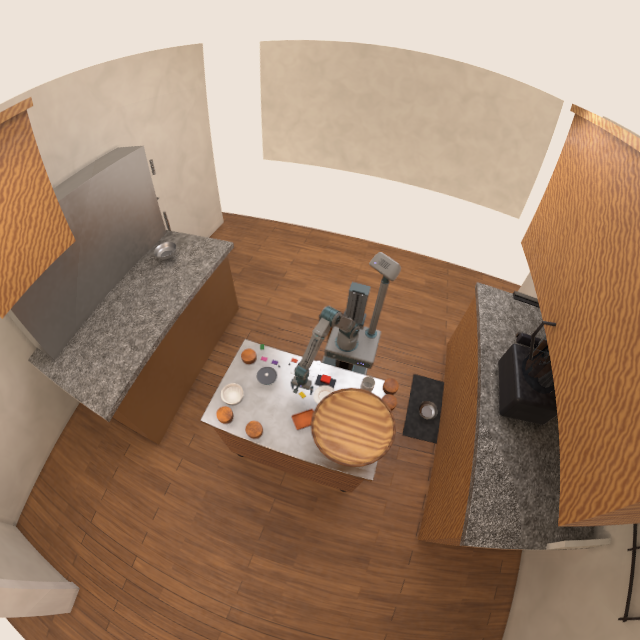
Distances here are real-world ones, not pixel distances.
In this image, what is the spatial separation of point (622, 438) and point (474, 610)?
220.0 cm

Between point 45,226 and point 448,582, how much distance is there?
12.748 feet

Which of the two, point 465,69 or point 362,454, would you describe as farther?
point 465,69

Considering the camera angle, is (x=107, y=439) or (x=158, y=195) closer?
(x=107, y=439)

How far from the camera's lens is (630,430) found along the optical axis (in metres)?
0.654

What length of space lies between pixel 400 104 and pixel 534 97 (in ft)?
8.662

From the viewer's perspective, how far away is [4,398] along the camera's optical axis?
5.335 ft

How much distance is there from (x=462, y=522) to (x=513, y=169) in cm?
624.3

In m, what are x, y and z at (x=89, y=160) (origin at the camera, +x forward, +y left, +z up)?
(2.000, 2.083, 1.442)

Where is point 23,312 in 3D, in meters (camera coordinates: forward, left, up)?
(1.507, 2.129, 0.054)

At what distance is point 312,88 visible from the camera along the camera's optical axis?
16.448ft

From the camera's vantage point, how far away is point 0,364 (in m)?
1.578

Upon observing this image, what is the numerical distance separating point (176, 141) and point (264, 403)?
10.500 ft

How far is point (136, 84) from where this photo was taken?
207.1 centimetres

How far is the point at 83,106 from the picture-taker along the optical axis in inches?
65.35

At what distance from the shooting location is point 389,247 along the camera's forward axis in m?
4.465

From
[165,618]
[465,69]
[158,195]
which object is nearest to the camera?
[165,618]

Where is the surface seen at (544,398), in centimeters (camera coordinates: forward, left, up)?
(160.4, -145.6, -50.9)

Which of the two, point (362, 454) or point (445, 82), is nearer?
point (362, 454)

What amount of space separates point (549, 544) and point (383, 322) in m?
2.794

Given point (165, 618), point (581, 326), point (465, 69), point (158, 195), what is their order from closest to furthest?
point (581, 326)
point (165, 618)
point (158, 195)
point (465, 69)

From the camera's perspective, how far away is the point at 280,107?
18.015 feet

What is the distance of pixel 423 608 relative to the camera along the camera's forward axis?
5.336 feet
